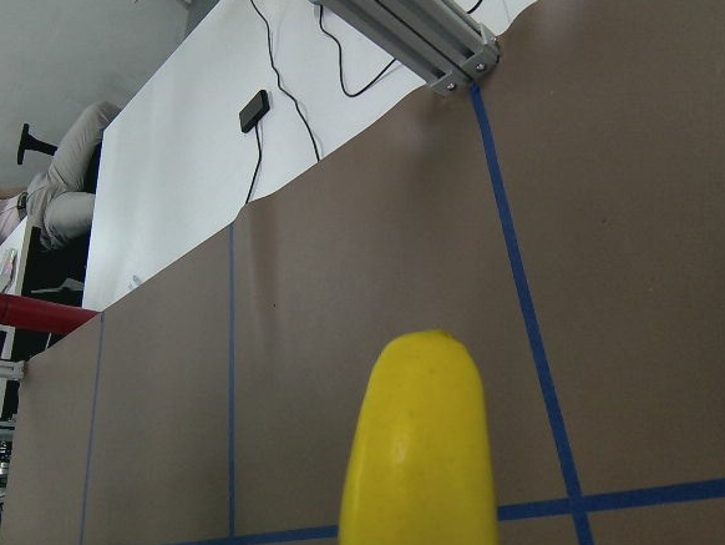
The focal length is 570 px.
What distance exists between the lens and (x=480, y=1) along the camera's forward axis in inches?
27.69

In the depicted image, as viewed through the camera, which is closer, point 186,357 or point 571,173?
point 571,173

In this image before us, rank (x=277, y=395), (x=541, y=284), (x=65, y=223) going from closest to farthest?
(x=541, y=284) → (x=277, y=395) → (x=65, y=223)

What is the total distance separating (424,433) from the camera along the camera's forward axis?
147mm

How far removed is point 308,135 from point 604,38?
53.2 cm

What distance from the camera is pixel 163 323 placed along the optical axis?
2.828 ft

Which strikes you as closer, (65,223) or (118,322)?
(118,322)

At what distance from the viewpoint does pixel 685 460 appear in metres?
0.346

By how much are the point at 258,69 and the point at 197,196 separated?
0.882 feet

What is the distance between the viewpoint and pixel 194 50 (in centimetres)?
130.4

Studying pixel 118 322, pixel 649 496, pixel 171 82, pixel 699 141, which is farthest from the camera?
pixel 171 82

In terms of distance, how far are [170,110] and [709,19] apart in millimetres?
1168

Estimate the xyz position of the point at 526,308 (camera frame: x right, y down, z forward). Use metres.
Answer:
(0.127, 0.028, 0.445)

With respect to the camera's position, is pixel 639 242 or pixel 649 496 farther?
pixel 639 242

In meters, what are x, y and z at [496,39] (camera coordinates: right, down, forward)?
(0.121, -0.211, 0.519)

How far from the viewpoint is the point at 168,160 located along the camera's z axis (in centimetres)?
126.0

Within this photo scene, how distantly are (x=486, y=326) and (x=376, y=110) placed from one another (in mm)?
435

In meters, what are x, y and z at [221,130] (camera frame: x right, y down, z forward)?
(-0.276, -0.277, 1.120)

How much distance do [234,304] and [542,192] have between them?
1.401 feet

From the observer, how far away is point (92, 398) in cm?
98.1

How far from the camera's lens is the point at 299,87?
957mm

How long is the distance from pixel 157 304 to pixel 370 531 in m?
0.819

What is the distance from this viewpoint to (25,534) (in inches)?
41.21
